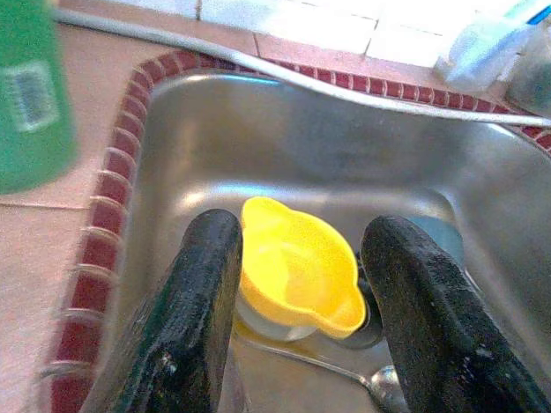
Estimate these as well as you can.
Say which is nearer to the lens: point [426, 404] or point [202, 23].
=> Pretty sure it's point [426, 404].
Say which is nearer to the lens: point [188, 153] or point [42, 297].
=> Pretty sure it's point [42, 297].
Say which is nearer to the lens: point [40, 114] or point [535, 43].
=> Pretty sure it's point [40, 114].
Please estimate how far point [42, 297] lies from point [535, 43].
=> My estimate is 18.5 inches.
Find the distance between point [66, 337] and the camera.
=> Around 4.9 inches.
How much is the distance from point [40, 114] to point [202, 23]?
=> Best guess: 10.0 inches.
